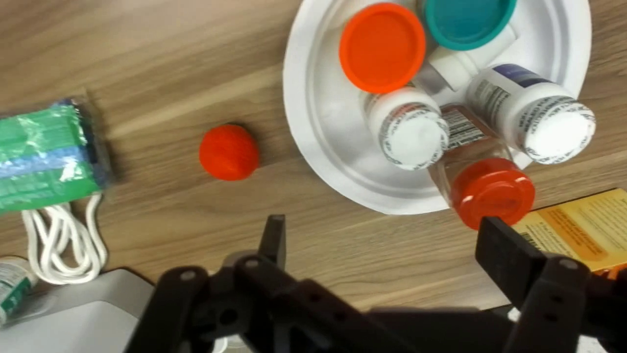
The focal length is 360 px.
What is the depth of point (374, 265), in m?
0.376
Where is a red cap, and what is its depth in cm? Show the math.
Pixel: (493, 194)
Opposite edges: (466, 166), (516, 223)
Span in the image = √((516 - 466)² + (223 - 166)²) = 76 px
True span ≈ 4.5 cm
Distance from the camera = focal length · true span / span in the image = 360 · 4.5 / 76 = 21.3 cm
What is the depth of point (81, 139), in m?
0.270
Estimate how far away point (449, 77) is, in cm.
24.4
